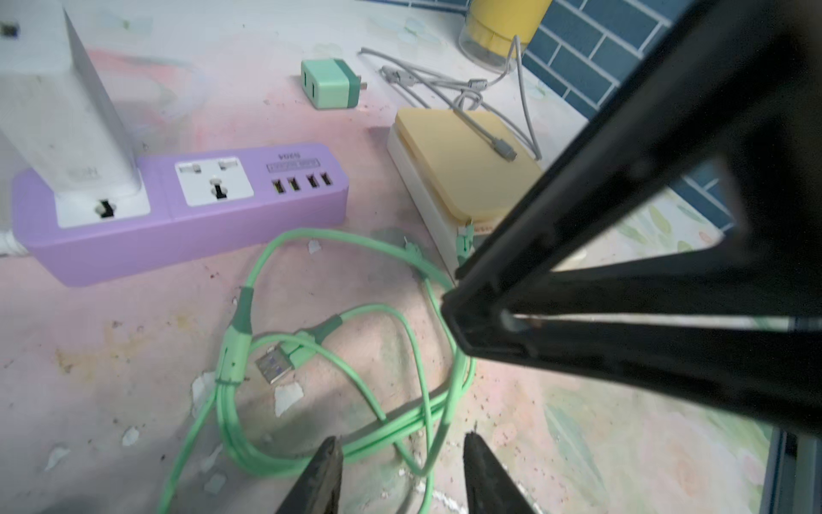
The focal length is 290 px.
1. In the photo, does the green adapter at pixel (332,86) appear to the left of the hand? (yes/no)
Yes.
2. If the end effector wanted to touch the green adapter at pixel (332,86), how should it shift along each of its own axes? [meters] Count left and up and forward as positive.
+0.065, +0.114, +0.252
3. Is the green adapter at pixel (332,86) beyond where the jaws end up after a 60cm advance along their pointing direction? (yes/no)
No.
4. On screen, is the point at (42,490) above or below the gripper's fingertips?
Below.
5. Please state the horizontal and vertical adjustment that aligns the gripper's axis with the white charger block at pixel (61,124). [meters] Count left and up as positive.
+0.135, +0.087
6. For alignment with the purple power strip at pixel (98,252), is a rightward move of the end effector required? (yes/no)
No.
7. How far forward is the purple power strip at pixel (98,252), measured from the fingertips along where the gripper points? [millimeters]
64
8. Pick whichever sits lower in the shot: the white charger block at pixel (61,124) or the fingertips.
The fingertips.
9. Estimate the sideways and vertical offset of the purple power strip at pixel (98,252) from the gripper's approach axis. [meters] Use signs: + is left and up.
+0.143, +0.036
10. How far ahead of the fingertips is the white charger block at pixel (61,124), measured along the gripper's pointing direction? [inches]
2.6
